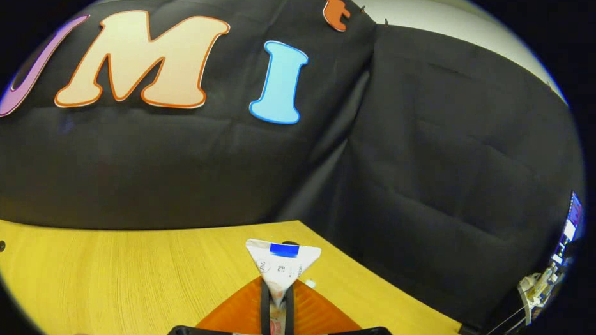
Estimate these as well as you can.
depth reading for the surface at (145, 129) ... 32.3 cm
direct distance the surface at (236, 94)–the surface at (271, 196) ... 33.8 cm
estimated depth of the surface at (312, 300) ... 9.2 cm
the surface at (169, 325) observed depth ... 15.4 cm
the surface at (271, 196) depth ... 59.1 cm
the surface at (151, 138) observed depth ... 33.5 cm
